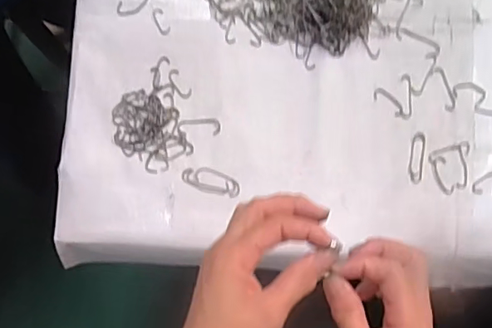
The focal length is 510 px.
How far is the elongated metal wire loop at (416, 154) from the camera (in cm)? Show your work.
Edges: (419, 132), (413, 183)
True size ≈ 5.1 cm
Size in pixels = √((419 − 413)² + (183 − 132)²) = 51 px
Depth = focal length × true size ÷ size in pixels = 510 × 5.1 ÷ 51 = 51.0 cm
